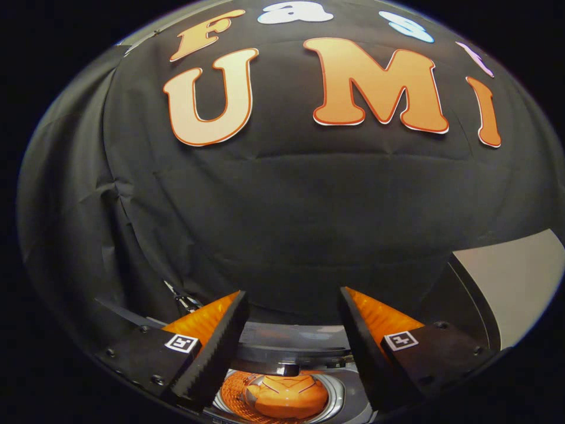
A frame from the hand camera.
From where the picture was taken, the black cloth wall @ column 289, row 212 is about 50 centimeters away.
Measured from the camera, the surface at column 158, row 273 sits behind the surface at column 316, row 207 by 18 centimeters.
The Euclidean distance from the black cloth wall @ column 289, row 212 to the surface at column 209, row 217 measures 26 centimeters.
